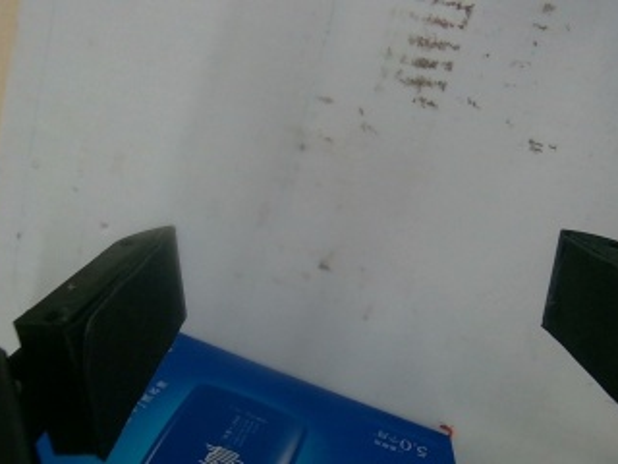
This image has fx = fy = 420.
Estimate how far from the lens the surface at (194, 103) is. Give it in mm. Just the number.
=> 270
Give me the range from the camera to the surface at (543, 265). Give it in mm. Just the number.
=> 245
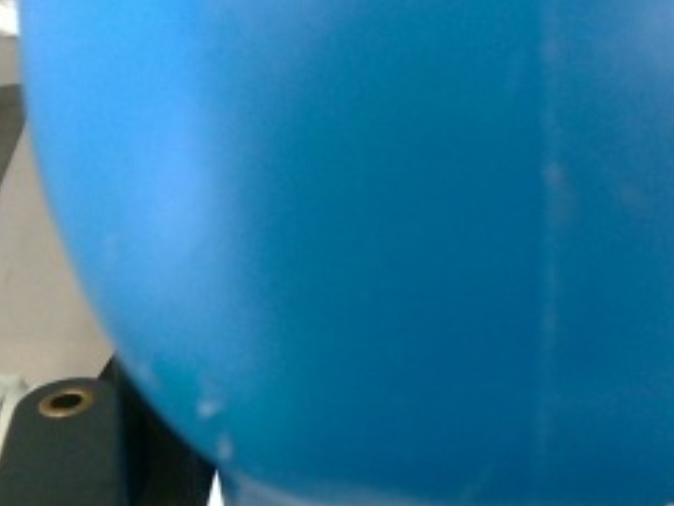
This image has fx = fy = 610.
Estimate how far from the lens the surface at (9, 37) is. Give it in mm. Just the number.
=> 1823
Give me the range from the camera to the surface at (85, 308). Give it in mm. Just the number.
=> 1170
